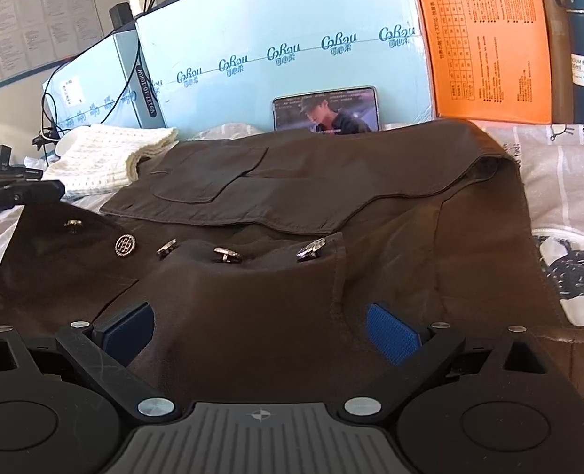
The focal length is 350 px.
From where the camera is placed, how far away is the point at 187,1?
1.512 feet

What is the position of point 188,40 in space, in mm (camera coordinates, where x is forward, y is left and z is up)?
(500, 167, 328)

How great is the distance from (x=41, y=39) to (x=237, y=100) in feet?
7.532

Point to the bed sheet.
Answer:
[576, 190]

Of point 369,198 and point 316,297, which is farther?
point 369,198

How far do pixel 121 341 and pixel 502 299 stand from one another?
0.180m

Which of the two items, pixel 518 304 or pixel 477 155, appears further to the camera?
pixel 477 155

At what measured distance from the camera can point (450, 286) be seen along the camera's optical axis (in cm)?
18.0

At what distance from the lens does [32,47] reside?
164.1 cm

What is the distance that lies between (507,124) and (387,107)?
19.2 centimetres

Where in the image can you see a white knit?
(106,158)

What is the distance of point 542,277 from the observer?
166 millimetres

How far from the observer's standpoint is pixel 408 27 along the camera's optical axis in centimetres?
41.0

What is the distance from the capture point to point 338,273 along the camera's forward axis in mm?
194

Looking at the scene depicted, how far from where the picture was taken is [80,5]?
6.151 ft

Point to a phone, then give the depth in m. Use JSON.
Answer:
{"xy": [327, 110], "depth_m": 0.494}

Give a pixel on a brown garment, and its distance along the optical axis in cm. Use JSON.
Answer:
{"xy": [317, 209], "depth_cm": 28.5}

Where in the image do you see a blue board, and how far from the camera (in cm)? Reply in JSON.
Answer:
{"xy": [270, 50], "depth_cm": 48.0}

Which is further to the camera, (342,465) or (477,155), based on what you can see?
(477,155)

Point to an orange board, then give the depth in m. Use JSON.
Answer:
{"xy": [482, 26], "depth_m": 0.391}

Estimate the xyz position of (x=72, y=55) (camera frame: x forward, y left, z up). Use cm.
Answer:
(193.1, 157.0, 132.1)

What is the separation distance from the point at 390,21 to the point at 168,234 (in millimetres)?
406

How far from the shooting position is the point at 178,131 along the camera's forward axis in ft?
1.960
